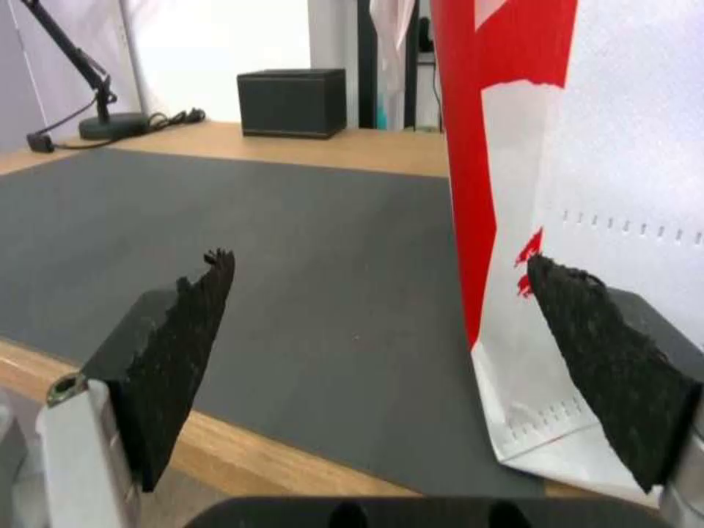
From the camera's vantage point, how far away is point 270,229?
0.412 meters

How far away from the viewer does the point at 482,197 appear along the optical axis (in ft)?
0.590

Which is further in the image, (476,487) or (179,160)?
(179,160)

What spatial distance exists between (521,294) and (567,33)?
8.4 cm

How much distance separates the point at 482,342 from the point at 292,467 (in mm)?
116

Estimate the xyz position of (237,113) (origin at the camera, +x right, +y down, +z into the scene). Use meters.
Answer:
(-0.296, -0.294, 0.925)

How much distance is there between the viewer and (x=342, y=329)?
10.76 inches

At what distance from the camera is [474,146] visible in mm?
179

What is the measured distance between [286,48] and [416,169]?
44.6 centimetres

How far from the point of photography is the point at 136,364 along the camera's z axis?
77mm

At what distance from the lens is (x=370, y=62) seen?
89.7cm

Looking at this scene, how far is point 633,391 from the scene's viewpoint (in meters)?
0.086

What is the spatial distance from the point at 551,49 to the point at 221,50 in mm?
914

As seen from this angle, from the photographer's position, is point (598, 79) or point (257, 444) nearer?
point (598, 79)

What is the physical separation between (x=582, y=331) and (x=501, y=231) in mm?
77

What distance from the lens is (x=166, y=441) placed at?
0.086 meters

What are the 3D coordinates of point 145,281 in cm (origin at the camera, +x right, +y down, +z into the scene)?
(-19.8, 1.2, 34.1)

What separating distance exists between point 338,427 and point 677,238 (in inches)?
6.69

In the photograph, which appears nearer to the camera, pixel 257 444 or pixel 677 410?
pixel 677 410

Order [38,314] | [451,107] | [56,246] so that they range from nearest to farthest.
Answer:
[451,107], [38,314], [56,246]

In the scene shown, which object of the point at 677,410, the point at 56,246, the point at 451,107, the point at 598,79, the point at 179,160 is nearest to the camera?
the point at 677,410

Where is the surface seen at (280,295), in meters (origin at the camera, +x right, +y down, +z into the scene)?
(-0.062, 0.020, 0.312)

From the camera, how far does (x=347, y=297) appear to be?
305mm
